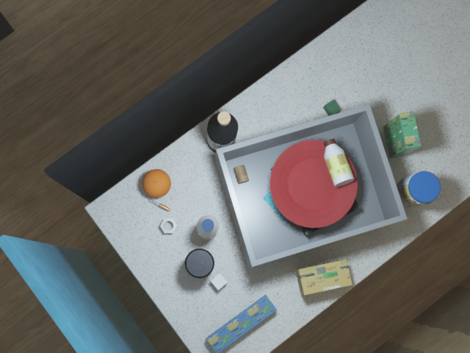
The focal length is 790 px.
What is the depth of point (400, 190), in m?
2.06
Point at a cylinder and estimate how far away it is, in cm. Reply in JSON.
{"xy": [241, 174], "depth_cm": 208.0}
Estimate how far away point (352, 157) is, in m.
2.13
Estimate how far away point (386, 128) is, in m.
2.11
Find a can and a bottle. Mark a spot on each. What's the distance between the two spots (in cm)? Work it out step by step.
Can: pixel (199, 263), depth: about 197.0 cm
Bottle: pixel (221, 130), depth: about 188.8 cm
Gap across the image: about 33.1 cm
Depth gap = 197.0 - 188.8 = 8.2 cm
Straight-line distance = sqrt(gap across the image^2 + depth gap^2) = sqrt(33.1^2 + 8.2^2) = 34.1 cm
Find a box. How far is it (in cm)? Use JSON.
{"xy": [402, 134], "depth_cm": 197.6}
